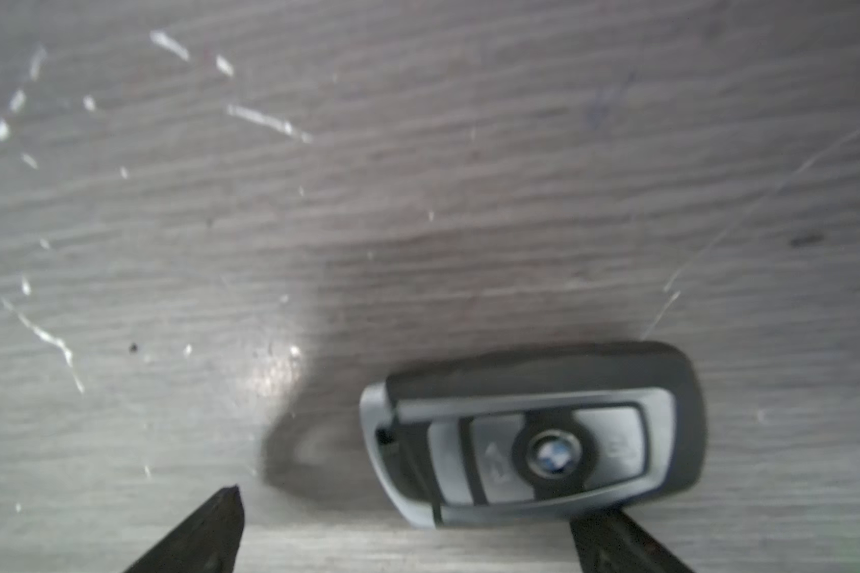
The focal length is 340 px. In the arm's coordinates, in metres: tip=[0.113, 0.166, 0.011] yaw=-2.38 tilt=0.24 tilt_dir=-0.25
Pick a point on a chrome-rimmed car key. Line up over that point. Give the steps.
Chrome-rimmed car key: pixel (566, 432)
Spot straight below the gripper: (420, 503)
Gap right in the image ~ 0.032 m
Gap up in the image ~ 0.030 m
Image right, in the arm's axes = (cos(yaw), sin(yaw)) = (cos(-2.38), sin(-2.38)) = (-0.724, -0.690)
Image up, in the arm's axes = (-sin(yaw), cos(yaw)) = (0.690, -0.724)
Move = gap right * image right + gap up * image up = 0.032 * (-0.724, -0.690) + 0.030 * (0.690, -0.724) = (-0.002, -0.044) m
Goal = tip + move = (0.113, 0.166) + (-0.002, -0.044) = (0.111, 0.122) m
Distance to move = sqrt((-0.002)**2 + (-0.044)**2) = 0.044 m
Already lined up (within 0.02 m)? 0.044 >= 0.02, so no
